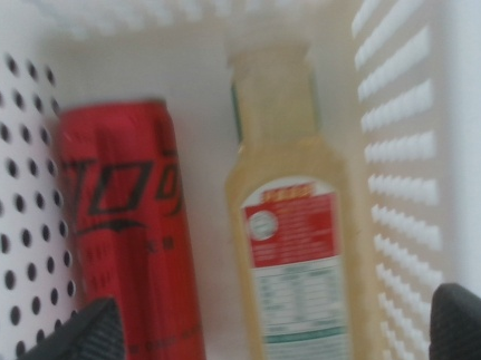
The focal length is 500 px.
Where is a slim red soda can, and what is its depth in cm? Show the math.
Pixel: (136, 239)
Opposite edges: (77, 258), (188, 239)
Apparent size = √((188 − 77)² + (258 − 239)²) = 113 px
Physical size ≈ 5.1 cm
Distance from the camera = focal length × physical size ÷ apparent size = 500 × 5.1 ÷ 113 = 22.6 cm
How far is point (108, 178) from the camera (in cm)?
22.1
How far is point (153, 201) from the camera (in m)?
0.226
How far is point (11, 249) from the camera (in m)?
0.215
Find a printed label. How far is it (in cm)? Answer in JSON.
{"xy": [298, 245], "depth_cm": 20.9}
